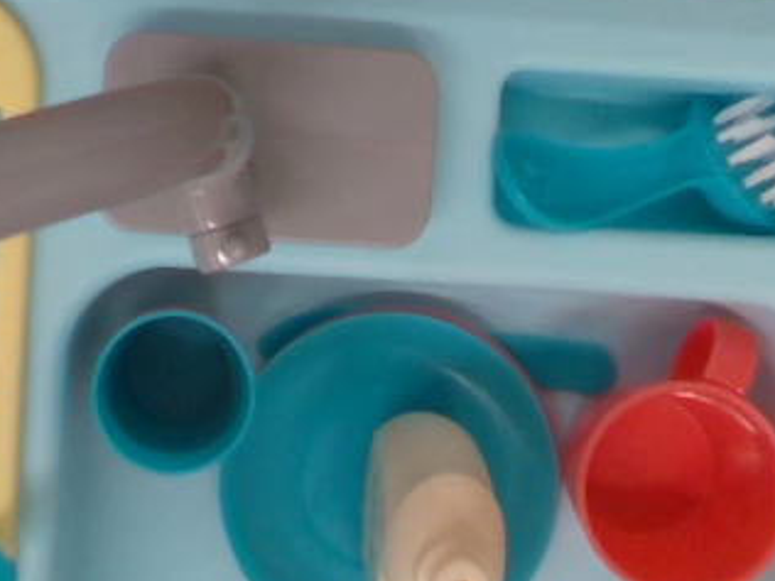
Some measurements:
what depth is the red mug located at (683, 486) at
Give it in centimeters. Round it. Depth: 60 cm.
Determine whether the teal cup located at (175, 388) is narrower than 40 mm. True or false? False
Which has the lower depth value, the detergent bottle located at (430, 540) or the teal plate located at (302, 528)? Going with the detergent bottle.
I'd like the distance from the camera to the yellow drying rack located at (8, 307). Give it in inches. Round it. Approximately 21 in.
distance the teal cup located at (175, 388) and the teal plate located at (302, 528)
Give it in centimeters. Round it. Somewhere around 7 cm.
